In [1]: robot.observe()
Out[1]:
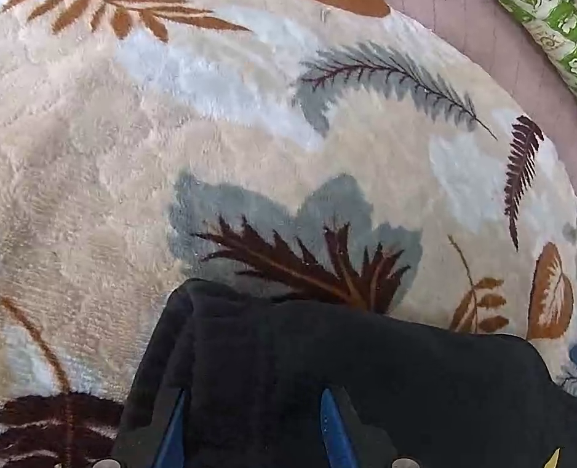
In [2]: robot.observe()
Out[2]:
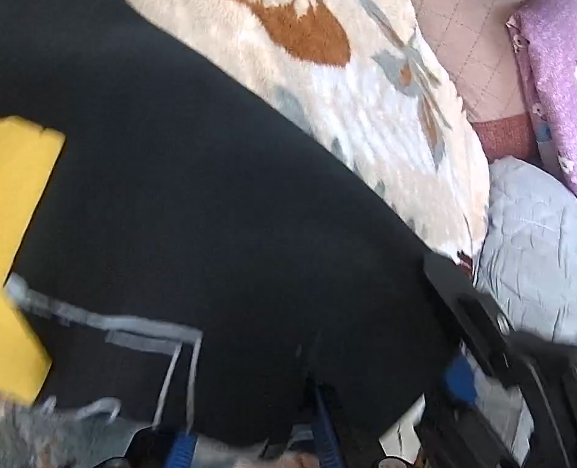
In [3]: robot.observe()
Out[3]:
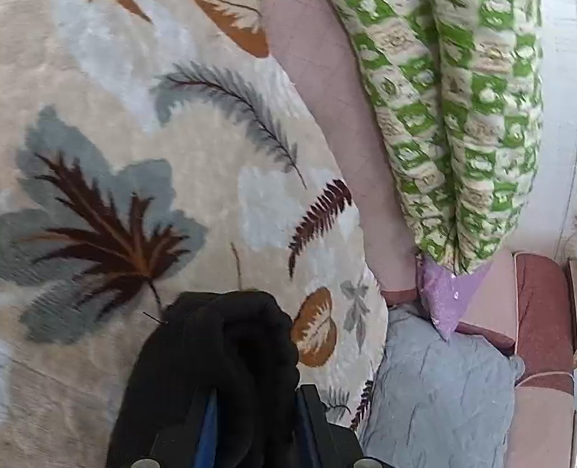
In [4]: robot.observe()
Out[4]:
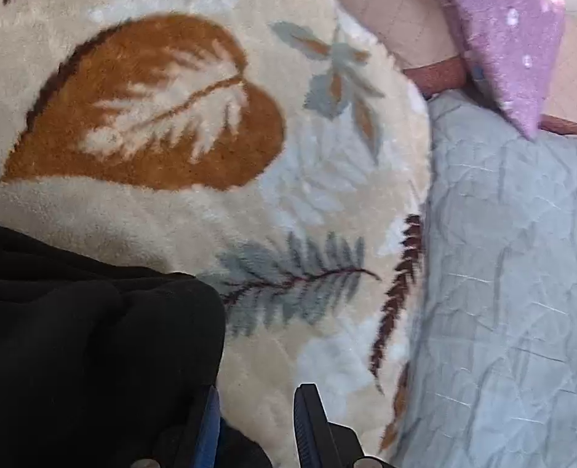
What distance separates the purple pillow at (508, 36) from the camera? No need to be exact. roughly 34cm
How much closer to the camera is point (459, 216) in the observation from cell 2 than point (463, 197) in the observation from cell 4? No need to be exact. 8cm
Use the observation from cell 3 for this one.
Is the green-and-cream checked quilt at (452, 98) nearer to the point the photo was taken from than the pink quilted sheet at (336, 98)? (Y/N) Y
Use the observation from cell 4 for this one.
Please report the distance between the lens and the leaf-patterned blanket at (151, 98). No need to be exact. roughly 17cm
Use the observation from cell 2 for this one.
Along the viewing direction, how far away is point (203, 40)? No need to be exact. roughly 13cm
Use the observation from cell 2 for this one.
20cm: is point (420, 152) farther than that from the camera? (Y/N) Y
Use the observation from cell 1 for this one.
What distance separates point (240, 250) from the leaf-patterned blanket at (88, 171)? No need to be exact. roughly 7cm
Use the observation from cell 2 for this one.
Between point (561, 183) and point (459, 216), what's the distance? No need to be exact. roughly 18cm
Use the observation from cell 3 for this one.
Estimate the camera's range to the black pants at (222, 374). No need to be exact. roughly 11cm
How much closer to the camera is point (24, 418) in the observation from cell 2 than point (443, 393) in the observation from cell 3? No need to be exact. 63cm
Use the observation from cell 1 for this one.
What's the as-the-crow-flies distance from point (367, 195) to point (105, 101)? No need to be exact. roughly 15cm
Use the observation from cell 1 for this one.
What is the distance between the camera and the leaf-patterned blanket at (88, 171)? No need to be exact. roughly 14cm
